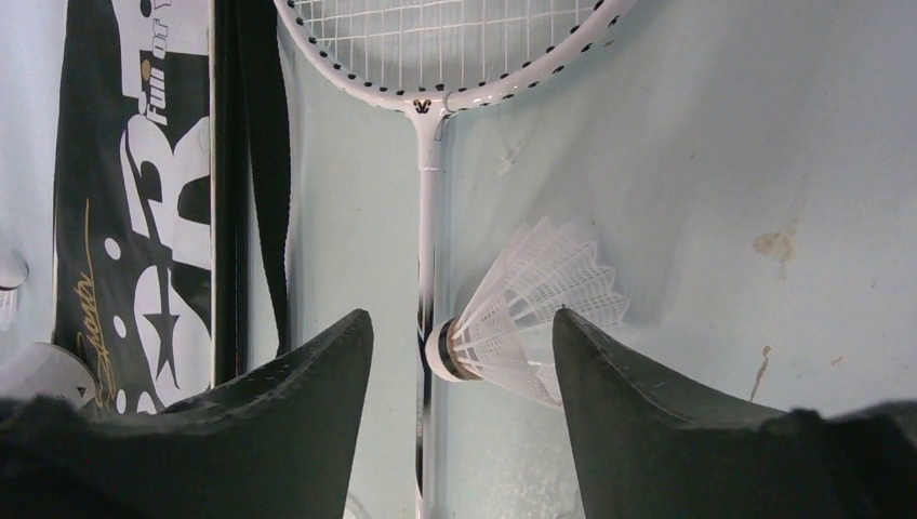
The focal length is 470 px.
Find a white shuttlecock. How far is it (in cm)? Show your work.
Pixel: (545, 276)
Endpoints: (488, 380), (593, 242)
Size in the image = √((593 − 488)² + (380 − 242)²) = 173 px
Actual size ≈ 6.4 cm
Distance = focal length × actual size / size in the image = 470 × 6.4 / 173 = 17.4 cm
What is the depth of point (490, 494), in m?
0.216
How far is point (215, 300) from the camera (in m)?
0.267
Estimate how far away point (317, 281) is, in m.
0.245
